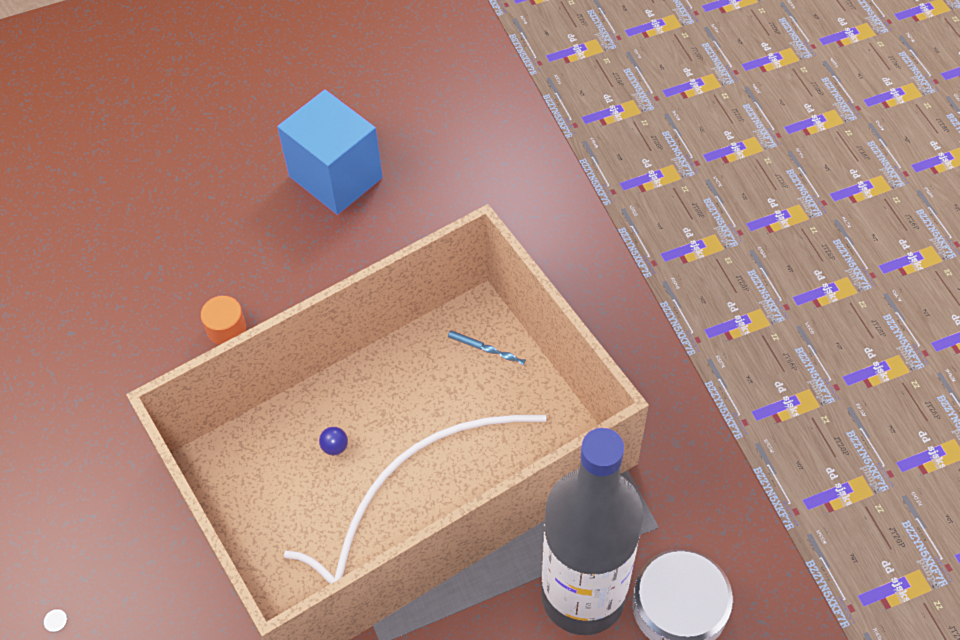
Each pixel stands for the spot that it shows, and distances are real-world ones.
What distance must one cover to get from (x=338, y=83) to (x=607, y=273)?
1.298 ft

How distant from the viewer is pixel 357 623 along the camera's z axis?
3.771 ft

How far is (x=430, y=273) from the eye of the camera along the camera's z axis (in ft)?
4.22

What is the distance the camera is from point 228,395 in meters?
1.25

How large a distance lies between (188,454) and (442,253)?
1.019 ft

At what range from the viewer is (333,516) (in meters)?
1.23

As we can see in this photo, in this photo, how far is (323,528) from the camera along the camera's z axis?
1.22 meters

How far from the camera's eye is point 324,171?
4.449ft

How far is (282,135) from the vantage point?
4.509ft

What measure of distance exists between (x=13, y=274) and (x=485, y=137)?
525 mm

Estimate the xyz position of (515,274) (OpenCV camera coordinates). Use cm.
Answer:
(3.4, -4.4, 127.1)

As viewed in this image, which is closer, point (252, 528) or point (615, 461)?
point (615, 461)

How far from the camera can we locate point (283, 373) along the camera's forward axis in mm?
1272

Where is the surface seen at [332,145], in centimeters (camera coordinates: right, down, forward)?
(-15.1, -17.9, 135.2)

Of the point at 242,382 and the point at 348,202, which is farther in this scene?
the point at 348,202

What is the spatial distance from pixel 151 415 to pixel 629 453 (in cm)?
43.8

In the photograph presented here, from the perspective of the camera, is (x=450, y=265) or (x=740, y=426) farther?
(x=740, y=426)

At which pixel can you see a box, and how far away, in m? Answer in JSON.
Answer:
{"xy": [331, 151], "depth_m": 1.348}
